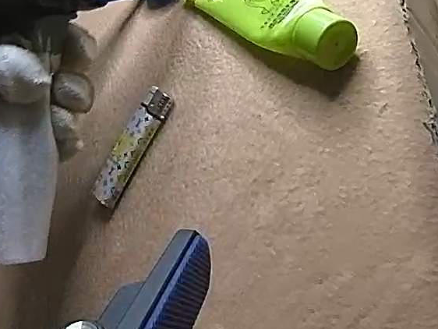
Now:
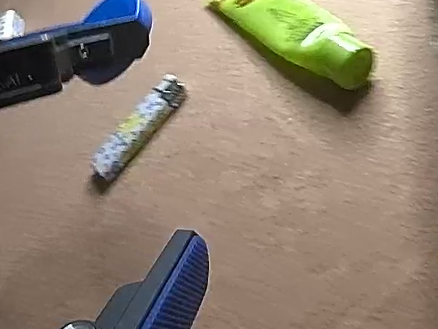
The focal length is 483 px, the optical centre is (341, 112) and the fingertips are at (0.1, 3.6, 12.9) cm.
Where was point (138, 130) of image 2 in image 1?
[129, 151]
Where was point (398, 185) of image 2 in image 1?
[397, 172]
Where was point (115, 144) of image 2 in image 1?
[111, 169]
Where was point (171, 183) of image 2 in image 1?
[167, 201]
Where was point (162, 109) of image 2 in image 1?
[150, 124]
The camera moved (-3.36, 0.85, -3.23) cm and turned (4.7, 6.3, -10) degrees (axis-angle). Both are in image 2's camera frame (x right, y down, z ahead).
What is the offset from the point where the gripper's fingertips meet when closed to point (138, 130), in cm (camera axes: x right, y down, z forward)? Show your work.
Same point in image 1: (129, 151)
Lens distortion: large, but it has little effect on this depth
With the camera's turn undone = (129, 151) rotated by (-4.7, -6.3, 10) degrees = (53, 150)
Parallax in x = 53 - 138 = -85 px
Pixels from centre = 53 - 341 = -288 px
Depth = (focal length × move right - pixels from centre × move ahead) / parallax = (483 × (-3.36) - (-288) × (-3.23)) / (-85) = (-1622.88 - 930.24) / (-85) = -2553.12 / (-85) = 30.0 cm
Right of the camera ≈ -13.5 cm
Down from the camera ≈ 1.2 cm
From the fingertips = (right, down, depth) - fingertips = (-13.5, 1.2, 30.0) - (0.1, 3.6, 12.9) = (-13.6, -2.4, 17.1) cm
Between the fingers? no
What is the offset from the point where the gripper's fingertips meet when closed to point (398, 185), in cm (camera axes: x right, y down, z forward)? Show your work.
Same point in image 1: (397, 172)
Lens distortion: small
With the camera's turn undone = (397, 172) rotated by (-4.7, -6.3, 10) degrees = (329, 216)
Parallax in x = 329 - 398 = -69 px
Pixels from centre = 329 - 341 = -12 px
Depth = (focal length × move right - pixels from centre × move ahead) / parallax = (483 × (-3.36) - (-12) × (-3.23)) / (-69) = (-1622.88 - 38.76) / (-69) = -1661.64 / (-69) = 24.1 cm
Right of the camera = (x - centre x) × depth / focal length = (398 - 341) × 24.1 / 483 = 2.8 cm
Down from the camera = (y - centre y) × depth / focal length = (185 - 112) × 24.1 / 483 = 3.6 cm
From the fingertips = (right, down, depth) - fingertips = (2.8, 3.6, 24.1) - (0.1, 3.6, 12.9) = (2.7, 0.0, 11.2) cm
Between the fingers? no
